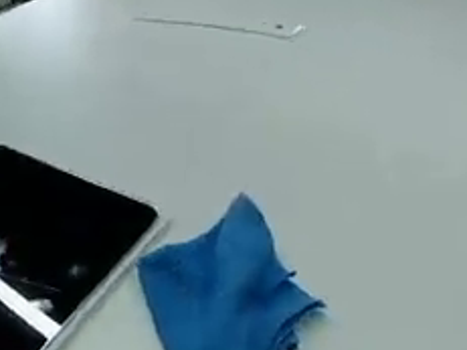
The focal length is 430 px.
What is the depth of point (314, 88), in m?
0.45
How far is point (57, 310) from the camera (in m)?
0.24
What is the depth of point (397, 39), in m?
0.57
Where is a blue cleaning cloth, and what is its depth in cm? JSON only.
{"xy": [227, 306], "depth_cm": 22.4}
